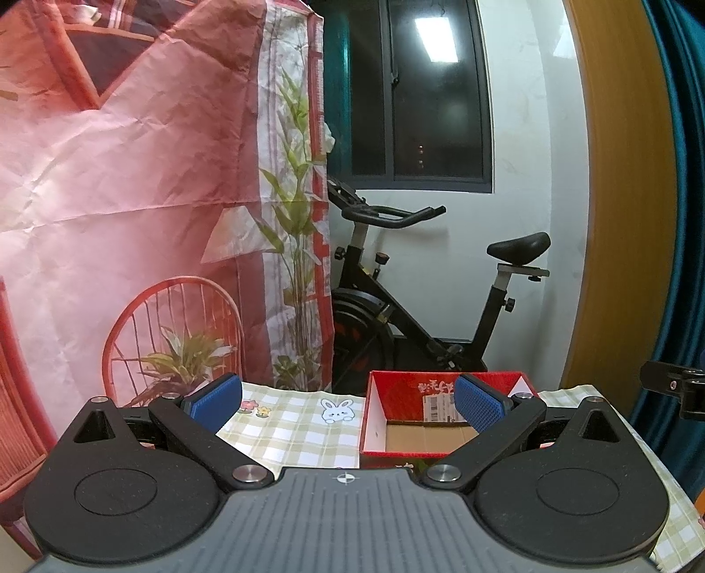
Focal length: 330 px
Question: Depth to the spot at pixel column 399, row 277, please.
Answer: Somewhere near 154.9 cm.

Question: I'd like to know the distance between the spot at pixel column 193, row 358 and the checked tablecloth seen at column 281, row 423.
Answer: I get 23.8 cm.

Question: How much more depth does the checked tablecloth seen at column 281, row 423 have than the spot at pixel column 474, row 470?
Answer: Close to 58.5 cm.

Question: From this vantage point, how far off is the spot at pixel column 254, row 310?
Answer: The spot at pixel column 254, row 310 sits about 86.1 cm away.

Question: depth from camera for the spot at pixel column 193, row 358
Answer: It's about 65.6 cm away.

Question: depth from camera for the spot at pixel column 489, row 113
Answer: That's 122.9 cm.

Question: Where along the depth axis is the spot at pixel column 549, row 340, counting from the camera?
Answer: The spot at pixel column 549, row 340 sits about 118.7 cm away.

